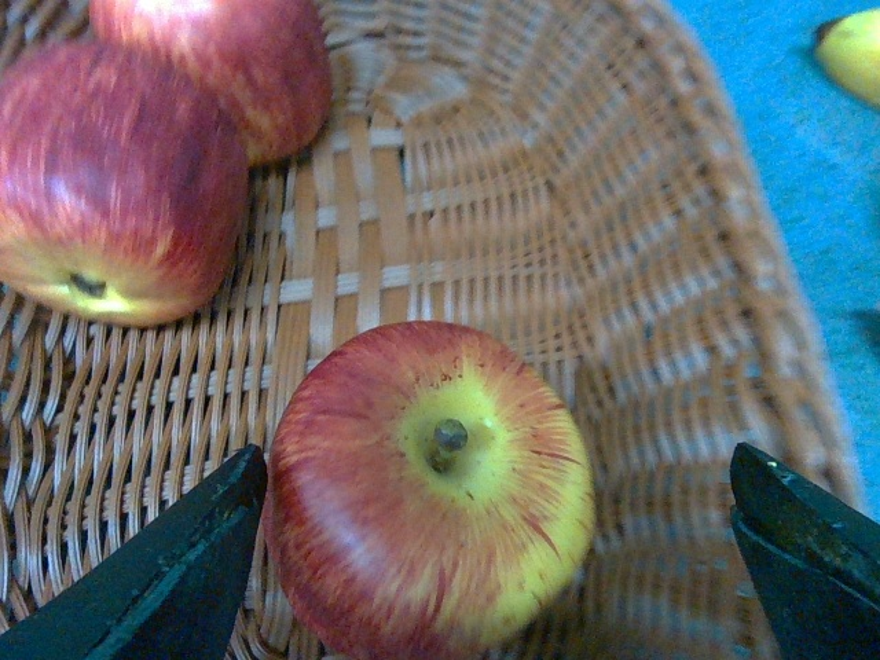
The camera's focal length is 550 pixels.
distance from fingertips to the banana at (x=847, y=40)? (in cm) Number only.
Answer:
29.3
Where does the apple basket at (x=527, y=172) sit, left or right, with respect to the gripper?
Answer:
right
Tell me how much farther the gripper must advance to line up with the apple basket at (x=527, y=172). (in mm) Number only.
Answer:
144
